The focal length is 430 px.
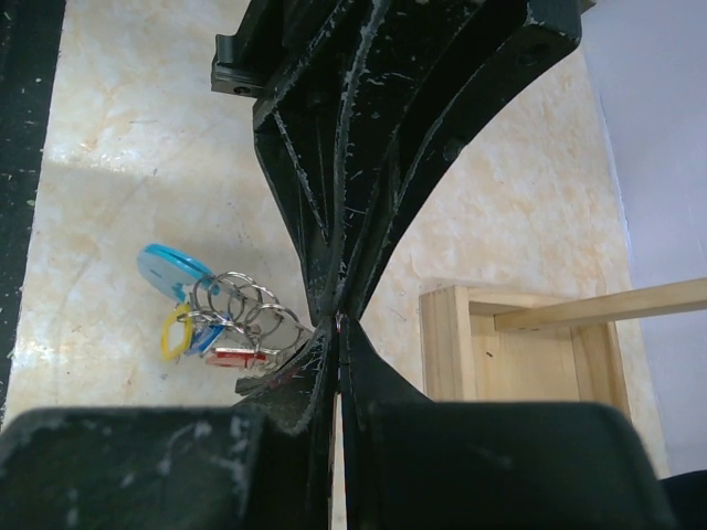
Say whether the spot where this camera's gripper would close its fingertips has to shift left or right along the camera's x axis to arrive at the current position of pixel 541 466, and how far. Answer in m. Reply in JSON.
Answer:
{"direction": "right", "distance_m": 0.017}

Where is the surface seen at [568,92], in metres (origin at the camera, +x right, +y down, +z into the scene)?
(0.329, -0.270, 0.657)

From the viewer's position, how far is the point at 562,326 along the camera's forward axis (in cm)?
41.0

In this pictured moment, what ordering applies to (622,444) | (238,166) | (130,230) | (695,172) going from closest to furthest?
(622,444) < (130,230) < (238,166) < (695,172)

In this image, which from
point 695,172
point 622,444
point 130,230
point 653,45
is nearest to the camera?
point 622,444

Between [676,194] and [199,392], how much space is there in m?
0.649

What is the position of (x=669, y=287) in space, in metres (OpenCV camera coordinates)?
(0.231, 0.014, 0.312)

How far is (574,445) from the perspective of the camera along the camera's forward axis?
0.106 feet

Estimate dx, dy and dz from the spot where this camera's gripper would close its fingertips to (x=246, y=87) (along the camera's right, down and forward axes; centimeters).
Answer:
(-3.4, -8.4, 0.4)

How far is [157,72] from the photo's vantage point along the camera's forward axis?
1.124 feet

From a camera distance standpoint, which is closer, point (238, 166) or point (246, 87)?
point (246, 87)

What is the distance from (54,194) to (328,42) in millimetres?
265

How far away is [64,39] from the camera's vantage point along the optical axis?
31.5cm

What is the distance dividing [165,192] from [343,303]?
22.8 cm

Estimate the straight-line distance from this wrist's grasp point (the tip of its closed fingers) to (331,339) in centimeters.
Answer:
2.8

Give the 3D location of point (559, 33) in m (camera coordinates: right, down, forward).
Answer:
(0.047, -0.054, 0.099)

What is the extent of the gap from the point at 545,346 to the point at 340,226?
0.423m

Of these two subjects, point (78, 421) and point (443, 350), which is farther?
point (443, 350)

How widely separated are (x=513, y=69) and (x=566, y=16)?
0.051 ft

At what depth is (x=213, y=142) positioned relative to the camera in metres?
0.352

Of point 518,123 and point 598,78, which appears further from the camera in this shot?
point 598,78

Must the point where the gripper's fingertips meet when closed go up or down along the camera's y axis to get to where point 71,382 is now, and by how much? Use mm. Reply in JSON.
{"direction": "down", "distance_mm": 51}

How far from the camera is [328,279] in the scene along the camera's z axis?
148 mm

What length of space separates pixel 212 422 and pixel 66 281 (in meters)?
0.303

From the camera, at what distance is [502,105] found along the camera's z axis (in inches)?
4.69

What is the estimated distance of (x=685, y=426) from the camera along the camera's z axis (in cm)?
55.2

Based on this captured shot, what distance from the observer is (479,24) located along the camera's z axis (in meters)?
0.103
